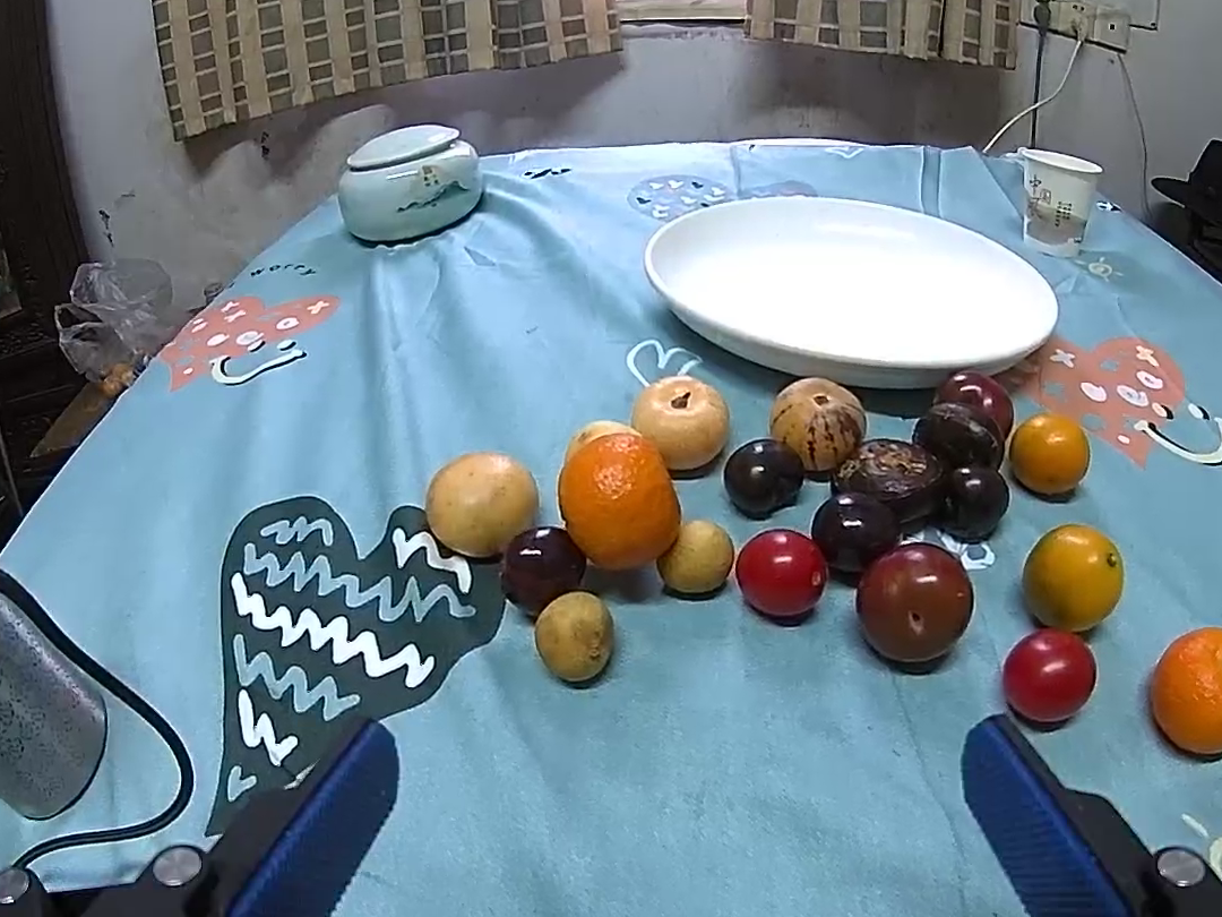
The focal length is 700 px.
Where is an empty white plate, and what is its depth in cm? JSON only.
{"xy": [849, 285], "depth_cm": 43.4}
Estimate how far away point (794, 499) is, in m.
0.29
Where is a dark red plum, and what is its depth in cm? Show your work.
Pixel: (913, 602)
Edges: (876, 654), (950, 553)
Apparent size = √((950 - 876)² + (654 - 553)²) = 125 px
Real size ≈ 4.1 cm
Depth = focal length · real size / apparent size = 700 · 4.1 / 125 = 23.0 cm
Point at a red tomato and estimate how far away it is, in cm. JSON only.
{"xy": [1049, 676], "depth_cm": 19.5}
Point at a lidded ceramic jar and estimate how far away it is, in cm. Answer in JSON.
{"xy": [410, 183], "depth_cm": 51.8}
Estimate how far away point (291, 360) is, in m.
0.39
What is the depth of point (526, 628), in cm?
24.3
